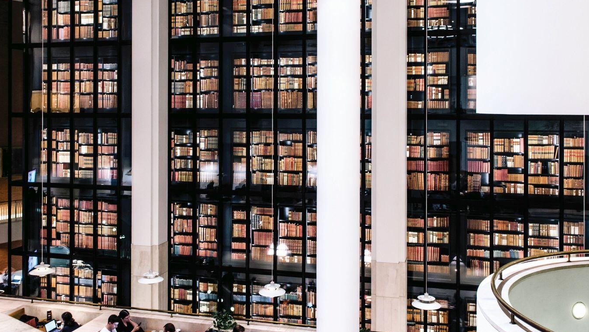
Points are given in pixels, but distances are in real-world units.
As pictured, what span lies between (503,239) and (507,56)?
665 cm

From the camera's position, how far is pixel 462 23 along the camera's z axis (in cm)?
715

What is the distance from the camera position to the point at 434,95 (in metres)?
7.33

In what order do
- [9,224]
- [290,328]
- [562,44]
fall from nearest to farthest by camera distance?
[562,44]
[290,328]
[9,224]

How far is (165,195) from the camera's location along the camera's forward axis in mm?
8251

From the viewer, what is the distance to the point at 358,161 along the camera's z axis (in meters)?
4.15

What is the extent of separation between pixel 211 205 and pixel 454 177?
378 centimetres

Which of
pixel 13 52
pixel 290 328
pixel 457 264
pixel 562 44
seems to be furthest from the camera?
pixel 13 52

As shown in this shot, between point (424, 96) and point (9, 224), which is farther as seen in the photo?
point (9, 224)

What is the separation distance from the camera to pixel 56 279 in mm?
9039

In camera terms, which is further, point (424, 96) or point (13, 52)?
point (13, 52)

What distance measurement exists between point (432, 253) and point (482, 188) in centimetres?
117

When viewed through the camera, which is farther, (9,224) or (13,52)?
(13,52)

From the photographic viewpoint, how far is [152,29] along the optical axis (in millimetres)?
7898

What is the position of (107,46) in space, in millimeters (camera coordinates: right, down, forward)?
(-3165, -2011, 8515)

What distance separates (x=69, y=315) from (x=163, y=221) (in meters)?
2.08

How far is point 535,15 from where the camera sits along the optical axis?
3.63 ft

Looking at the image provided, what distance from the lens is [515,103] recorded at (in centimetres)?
123

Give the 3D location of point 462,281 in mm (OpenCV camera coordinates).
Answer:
(2402, 1645, 7431)

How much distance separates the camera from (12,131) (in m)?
12.2

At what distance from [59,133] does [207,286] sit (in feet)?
12.2

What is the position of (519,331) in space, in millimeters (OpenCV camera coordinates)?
(928, 680, 2153)

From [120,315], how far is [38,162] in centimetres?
405
